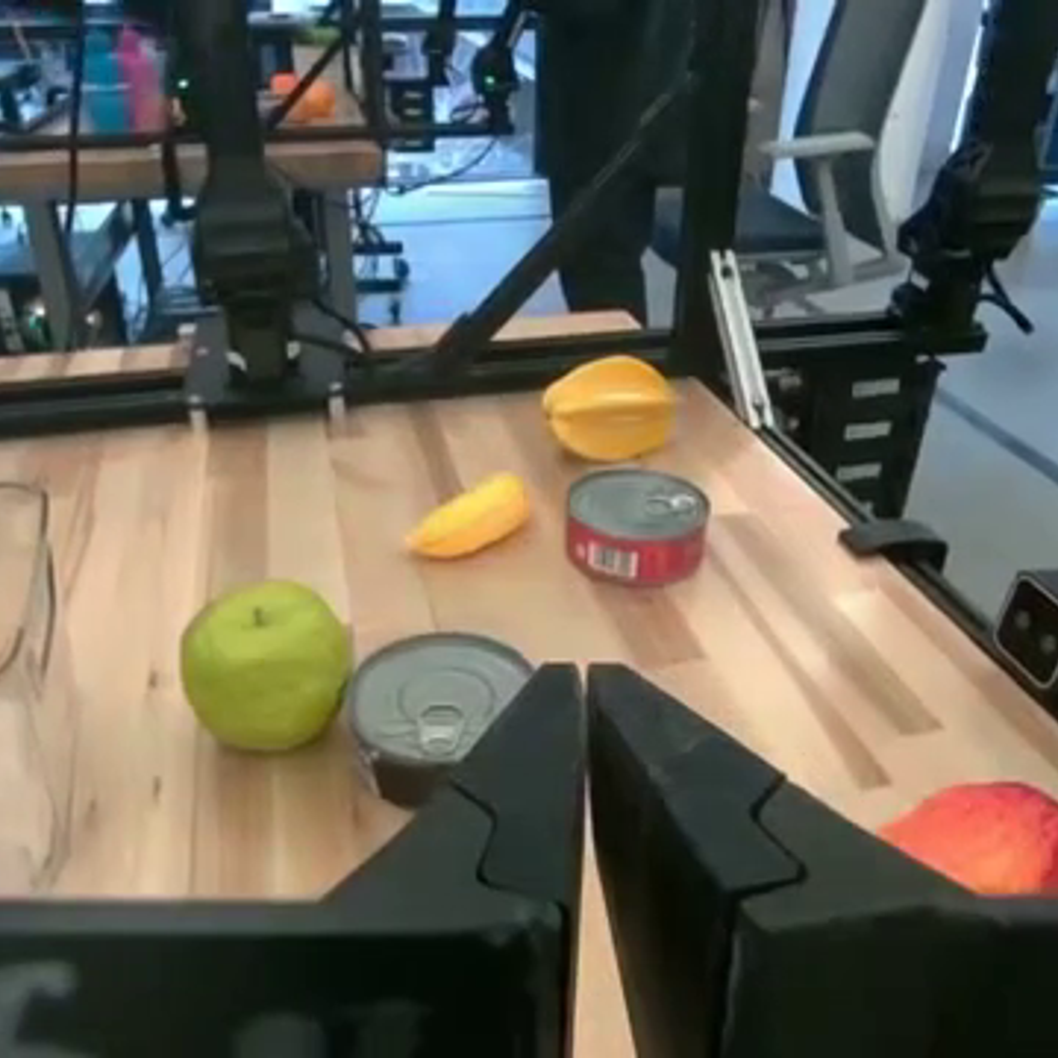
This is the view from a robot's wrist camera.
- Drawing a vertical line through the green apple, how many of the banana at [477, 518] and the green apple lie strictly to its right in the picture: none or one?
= one
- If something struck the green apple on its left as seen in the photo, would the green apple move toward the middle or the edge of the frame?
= the middle
